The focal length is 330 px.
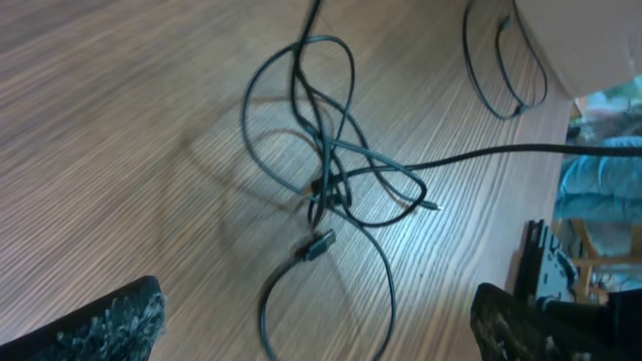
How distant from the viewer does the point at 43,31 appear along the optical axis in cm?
19.2

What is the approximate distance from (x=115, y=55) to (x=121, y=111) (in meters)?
0.04

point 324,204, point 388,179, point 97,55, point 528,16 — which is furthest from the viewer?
point 528,16

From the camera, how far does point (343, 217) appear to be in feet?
0.95

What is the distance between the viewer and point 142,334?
8.5 centimetres

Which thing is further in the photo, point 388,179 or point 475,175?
point 475,175

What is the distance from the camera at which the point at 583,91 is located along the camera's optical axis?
0.68 m

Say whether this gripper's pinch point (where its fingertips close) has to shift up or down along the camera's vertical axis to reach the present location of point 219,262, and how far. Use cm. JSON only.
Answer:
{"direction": "down", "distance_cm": 2.1}

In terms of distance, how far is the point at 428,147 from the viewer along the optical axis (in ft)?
1.24

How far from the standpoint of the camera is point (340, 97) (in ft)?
1.04

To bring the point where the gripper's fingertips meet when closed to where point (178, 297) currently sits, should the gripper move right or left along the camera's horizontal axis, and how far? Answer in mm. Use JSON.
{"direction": "left", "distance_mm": 89}

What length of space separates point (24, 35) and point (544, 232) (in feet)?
1.91

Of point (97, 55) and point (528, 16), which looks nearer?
point (97, 55)

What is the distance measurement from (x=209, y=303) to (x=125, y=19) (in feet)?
0.66

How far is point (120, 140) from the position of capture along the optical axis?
203 millimetres

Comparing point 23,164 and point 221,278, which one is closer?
point 23,164

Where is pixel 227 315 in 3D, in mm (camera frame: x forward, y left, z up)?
(218, 63, -90)

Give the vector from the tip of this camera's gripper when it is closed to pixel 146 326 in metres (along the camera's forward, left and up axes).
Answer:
(-0.008, 0.046, -0.006)

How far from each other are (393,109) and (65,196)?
0.30m

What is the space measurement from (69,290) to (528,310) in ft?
0.70

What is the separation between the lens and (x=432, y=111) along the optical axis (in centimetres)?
39.9

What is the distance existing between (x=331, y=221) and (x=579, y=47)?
2.235 ft

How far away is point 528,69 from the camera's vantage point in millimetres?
598

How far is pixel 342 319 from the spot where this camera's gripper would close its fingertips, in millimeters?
190

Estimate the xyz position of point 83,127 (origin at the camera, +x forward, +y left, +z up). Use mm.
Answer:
(194, 143, 32)

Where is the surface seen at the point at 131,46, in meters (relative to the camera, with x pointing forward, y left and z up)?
(0.218, 0.129, 0.092)

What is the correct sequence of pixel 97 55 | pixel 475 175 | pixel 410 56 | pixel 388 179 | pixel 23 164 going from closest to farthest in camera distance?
pixel 23 164 → pixel 97 55 → pixel 388 179 → pixel 410 56 → pixel 475 175
